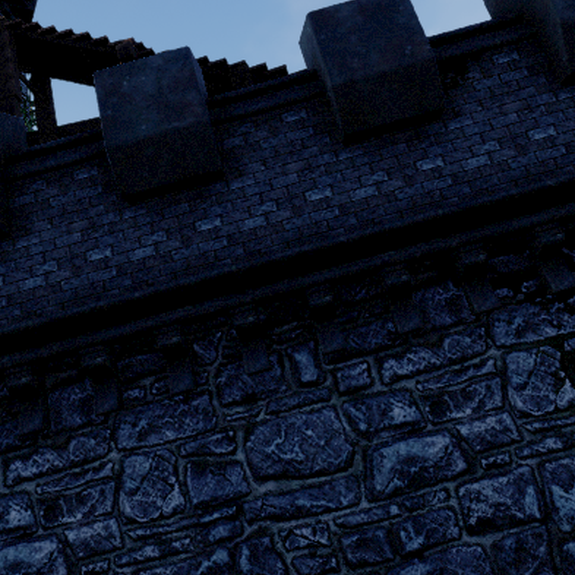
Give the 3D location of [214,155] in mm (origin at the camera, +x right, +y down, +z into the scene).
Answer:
(-947, -1720, 5860)

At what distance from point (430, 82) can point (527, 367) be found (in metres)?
3.79

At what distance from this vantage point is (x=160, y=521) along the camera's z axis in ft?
19.6

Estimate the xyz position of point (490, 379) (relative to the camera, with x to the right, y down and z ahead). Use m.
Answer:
(2.52, 1.11, 6.09)

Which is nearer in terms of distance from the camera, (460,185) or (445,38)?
(460,185)

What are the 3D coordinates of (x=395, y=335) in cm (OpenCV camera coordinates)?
(139, 59, 623)

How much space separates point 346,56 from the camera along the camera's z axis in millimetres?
5817

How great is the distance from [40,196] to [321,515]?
5.51 m

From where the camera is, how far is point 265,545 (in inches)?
232

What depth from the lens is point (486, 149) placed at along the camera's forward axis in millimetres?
6072

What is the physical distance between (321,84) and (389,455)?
16.2 feet

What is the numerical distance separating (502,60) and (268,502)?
6.54 metres

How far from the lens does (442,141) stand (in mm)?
6117

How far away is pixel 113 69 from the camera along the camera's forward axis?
595 centimetres

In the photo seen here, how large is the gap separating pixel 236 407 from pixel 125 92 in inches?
172

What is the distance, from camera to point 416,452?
5992 millimetres

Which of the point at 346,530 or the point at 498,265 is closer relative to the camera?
the point at 346,530

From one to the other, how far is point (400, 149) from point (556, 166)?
6.42ft

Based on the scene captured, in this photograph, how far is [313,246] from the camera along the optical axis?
5897 millimetres

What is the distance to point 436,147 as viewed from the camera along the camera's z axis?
6109mm
